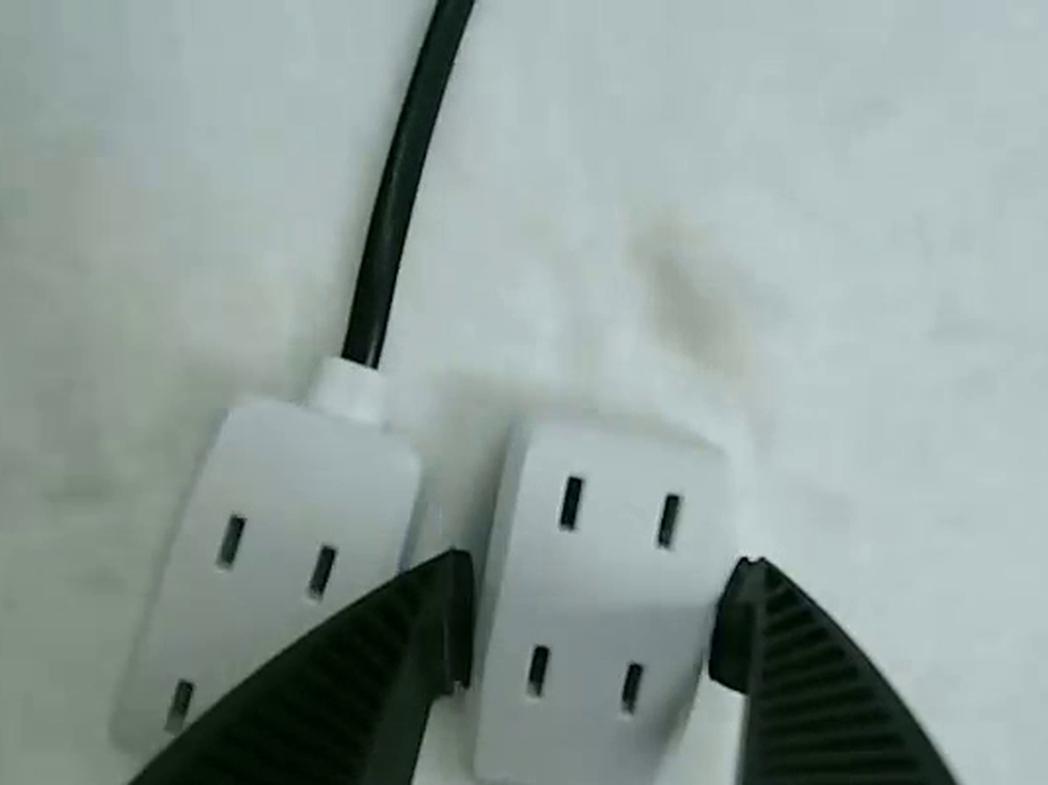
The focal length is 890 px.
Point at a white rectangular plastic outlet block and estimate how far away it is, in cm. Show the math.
Pixel: (611, 554)
Edge pixels: (482, 595), (710, 636)
Apparent size = √((710 − 482)² + (636 − 595)²) = 232 px
Actual size ≈ 2.9 cm
Depth = focal length × actual size / apparent size = 890 × 2.9 / 232 = 11.1 cm
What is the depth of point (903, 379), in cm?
12.2
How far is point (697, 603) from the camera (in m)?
0.110
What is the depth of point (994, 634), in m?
0.128
